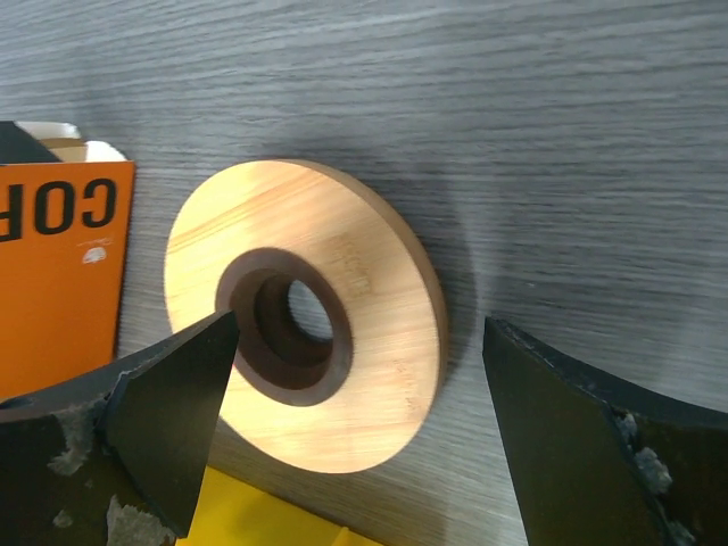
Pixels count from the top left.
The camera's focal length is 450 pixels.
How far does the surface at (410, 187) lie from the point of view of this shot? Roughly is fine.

The surface at (410, 187) lies at roughly 16 cm from the camera.

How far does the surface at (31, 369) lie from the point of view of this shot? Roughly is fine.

The surface at (31, 369) lies at roughly 21 cm from the camera.

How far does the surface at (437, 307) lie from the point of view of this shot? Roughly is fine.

The surface at (437, 307) lies at roughly 14 cm from the camera.

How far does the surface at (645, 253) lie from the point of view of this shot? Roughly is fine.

The surface at (645, 253) lies at roughly 13 cm from the camera.

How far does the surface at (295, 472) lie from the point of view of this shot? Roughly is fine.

The surface at (295, 472) lies at roughly 22 cm from the camera.

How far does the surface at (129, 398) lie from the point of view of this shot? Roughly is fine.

The surface at (129, 398) lies at roughly 8 cm from the camera.

